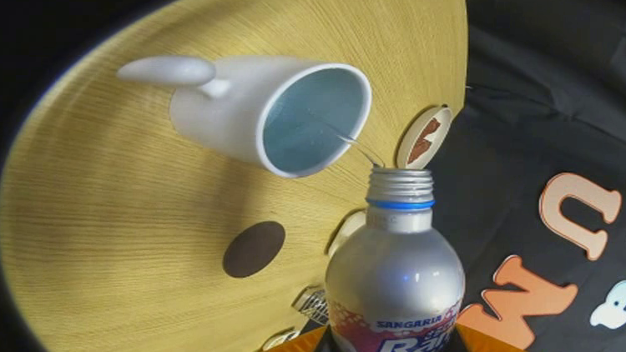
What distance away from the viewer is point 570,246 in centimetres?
43.5

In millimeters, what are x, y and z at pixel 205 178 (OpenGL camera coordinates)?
(-84, 2, -198)

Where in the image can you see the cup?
[272, 116]

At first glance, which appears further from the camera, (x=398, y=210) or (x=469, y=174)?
(x=469, y=174)

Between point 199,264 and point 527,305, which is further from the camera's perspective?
point 527,305

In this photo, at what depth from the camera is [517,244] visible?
1.681ft

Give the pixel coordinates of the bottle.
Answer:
[395,289]

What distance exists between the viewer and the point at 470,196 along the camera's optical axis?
1.968 ft

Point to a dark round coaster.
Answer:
[254, 248]

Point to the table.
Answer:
(118,255)

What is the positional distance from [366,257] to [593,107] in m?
0.87

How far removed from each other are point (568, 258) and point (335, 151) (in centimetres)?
73.3

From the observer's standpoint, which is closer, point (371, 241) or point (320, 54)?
point (371, 241)

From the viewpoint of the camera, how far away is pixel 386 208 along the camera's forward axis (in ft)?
0.33

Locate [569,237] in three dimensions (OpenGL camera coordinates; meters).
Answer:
(0.662, -0.150, -0.444)

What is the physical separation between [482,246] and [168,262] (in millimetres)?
668

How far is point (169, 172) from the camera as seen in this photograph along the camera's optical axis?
168 millimetres

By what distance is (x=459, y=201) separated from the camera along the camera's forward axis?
0.61 meters

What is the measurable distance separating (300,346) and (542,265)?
711 millimetres

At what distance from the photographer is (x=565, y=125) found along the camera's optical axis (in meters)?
0.52

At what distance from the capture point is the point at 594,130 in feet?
1.47
